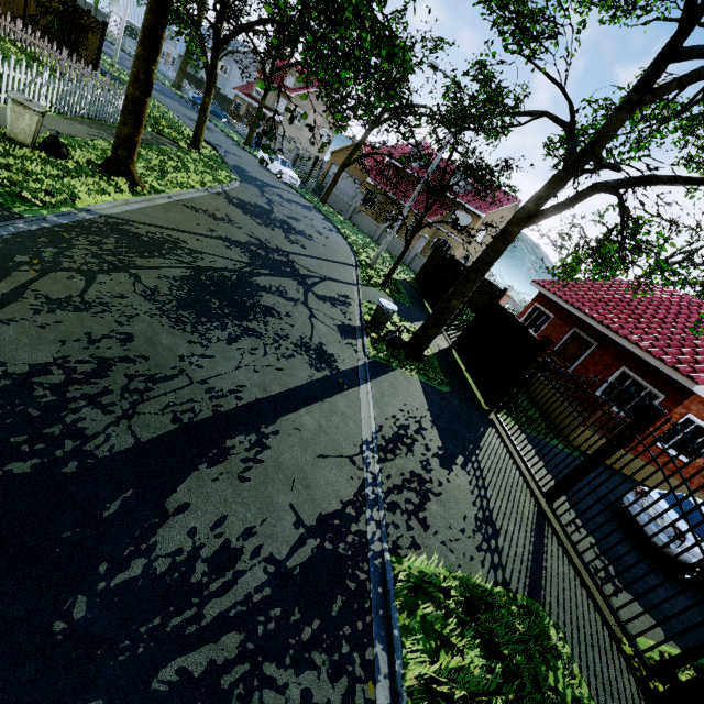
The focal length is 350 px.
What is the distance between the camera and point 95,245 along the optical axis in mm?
6629

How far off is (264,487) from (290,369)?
282 cm

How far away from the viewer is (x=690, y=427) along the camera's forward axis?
1153 cm

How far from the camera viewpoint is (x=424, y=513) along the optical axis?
18.1ft

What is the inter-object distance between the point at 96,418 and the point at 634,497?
11.4 metres

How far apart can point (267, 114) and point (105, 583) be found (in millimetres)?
47317

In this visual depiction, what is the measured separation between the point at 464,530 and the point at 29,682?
518cm

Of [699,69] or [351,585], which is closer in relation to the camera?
[351,585]

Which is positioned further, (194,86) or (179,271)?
(194,86)

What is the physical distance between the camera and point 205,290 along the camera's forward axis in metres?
7.46

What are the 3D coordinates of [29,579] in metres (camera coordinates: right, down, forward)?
(-2.41, 1.70, 2.63)

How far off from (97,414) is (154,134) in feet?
58.2

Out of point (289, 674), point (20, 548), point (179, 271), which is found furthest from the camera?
point (179, 271)

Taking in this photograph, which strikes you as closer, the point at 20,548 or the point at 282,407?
the point at 20,548

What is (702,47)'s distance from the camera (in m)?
8.59

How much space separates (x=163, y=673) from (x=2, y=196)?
7.97m

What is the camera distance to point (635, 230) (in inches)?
397

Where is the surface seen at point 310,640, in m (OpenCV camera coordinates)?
(-0.39, 2.71, 3.30)

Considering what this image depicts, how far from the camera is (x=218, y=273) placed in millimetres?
8477

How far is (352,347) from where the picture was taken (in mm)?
9312

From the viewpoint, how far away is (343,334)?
31.6 ft

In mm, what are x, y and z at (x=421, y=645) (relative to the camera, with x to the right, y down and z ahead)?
(763, 3201, 3844)

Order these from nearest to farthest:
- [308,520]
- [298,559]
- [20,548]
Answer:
[20,548], [298,559], [308,520]
